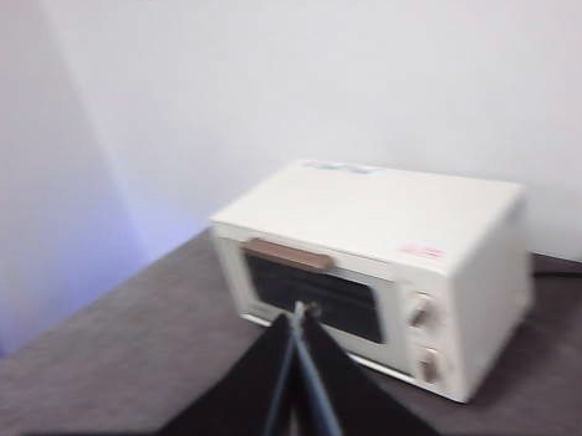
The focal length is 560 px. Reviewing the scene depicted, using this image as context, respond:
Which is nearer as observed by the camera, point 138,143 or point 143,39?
point 143,39

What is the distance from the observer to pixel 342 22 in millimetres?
900

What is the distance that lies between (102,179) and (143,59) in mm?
449

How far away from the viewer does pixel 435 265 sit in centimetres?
56.3

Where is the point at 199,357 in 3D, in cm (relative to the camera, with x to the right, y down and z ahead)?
(-13.6, 20.7, 83.5)

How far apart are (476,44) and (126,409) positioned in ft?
2.291

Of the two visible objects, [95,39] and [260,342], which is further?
[95,39]

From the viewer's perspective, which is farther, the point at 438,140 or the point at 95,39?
the point at 95,39

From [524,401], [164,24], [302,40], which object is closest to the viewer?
[524,401]

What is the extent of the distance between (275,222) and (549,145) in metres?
0.402

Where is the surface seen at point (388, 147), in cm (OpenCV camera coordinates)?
(16.8, -12.2, 96.4)

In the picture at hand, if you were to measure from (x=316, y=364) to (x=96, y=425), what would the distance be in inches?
29.48

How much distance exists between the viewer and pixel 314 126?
1.051 m

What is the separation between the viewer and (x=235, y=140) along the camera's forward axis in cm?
121.7

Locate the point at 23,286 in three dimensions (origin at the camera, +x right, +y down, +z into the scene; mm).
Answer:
(-728, 186, 1540)

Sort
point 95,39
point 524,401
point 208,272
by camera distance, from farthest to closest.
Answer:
point 95,39 > point 208,272 > point 524,401

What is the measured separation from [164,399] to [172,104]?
2.420 feet

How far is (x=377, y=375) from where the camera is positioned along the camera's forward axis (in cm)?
72.7

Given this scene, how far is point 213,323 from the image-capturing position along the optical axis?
0.899 metres

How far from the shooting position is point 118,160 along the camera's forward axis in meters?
1.582

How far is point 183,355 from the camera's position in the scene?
33.27 inches

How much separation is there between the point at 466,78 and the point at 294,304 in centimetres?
41.2

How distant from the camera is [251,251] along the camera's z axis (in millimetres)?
730
